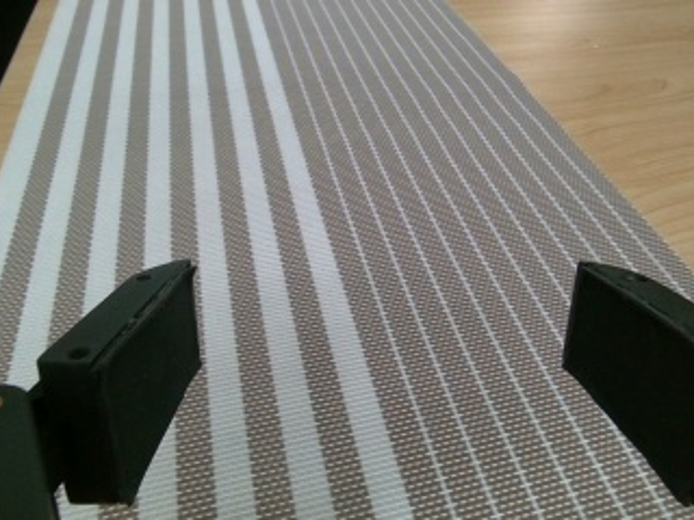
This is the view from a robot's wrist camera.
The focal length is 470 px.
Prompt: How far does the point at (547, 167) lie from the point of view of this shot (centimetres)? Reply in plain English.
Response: The distance between the lens and the point at (547, 167) is 24.8 centimetres.

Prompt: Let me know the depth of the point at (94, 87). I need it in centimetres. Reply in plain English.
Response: The point at (94, 87) is at a depth of 27.6 centimetres.

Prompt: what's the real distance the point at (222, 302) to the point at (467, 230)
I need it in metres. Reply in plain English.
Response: Straight-line distance, the point at (222, 302) to the point at (467, 230): 0.112 metres.

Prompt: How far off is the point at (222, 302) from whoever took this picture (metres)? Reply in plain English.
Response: Measured from the camera, the point at (222, 302) is 0.183 metres away.

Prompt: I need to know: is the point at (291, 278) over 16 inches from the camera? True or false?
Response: False

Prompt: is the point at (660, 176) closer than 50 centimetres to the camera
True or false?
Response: True

